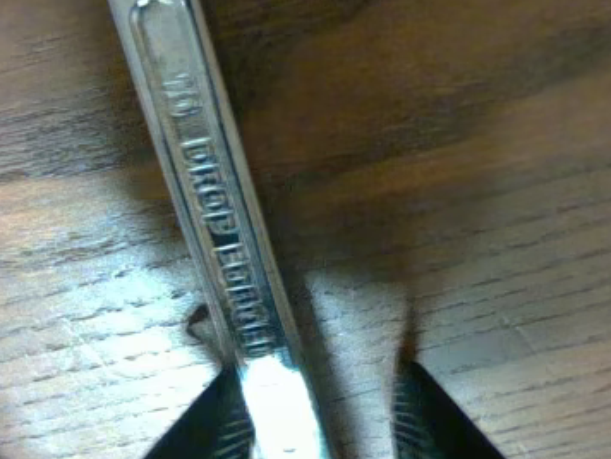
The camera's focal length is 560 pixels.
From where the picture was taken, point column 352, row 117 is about 74mm away.
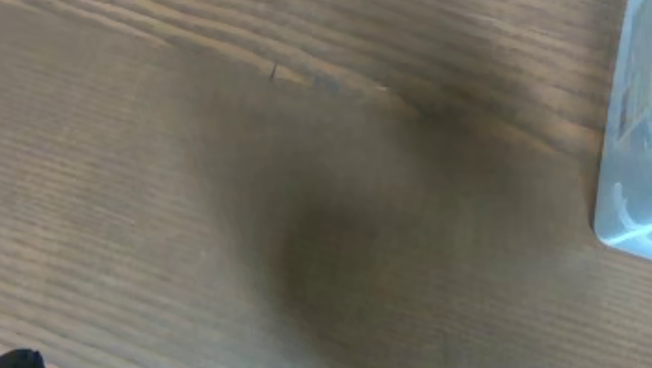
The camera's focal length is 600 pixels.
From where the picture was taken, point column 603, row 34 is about 322mm away.
